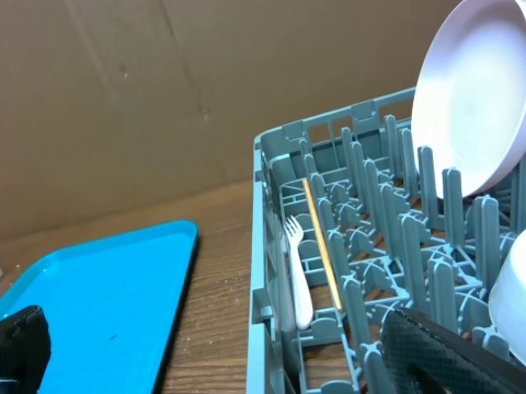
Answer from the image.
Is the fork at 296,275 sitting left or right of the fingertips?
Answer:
Right.
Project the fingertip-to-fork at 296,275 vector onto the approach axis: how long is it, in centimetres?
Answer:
18.8 cm.
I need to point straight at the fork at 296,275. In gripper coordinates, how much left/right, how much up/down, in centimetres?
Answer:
Right by 7.0 cm, down by 12.5 cm.
